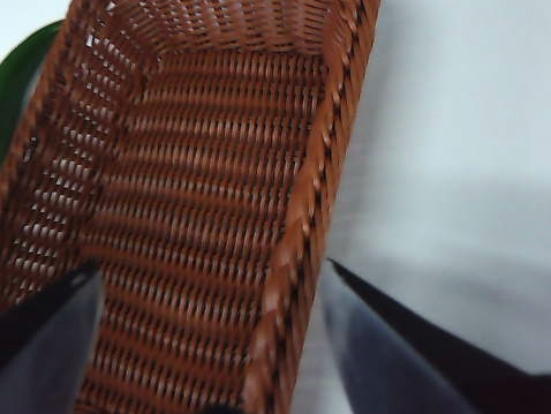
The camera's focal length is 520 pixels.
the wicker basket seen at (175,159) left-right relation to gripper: Left
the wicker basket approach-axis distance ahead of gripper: 199 mm
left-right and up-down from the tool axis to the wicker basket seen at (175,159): 23 mm to the left, 37 mm down
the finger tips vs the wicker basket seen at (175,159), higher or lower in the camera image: Lower
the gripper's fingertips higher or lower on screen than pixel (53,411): Higher
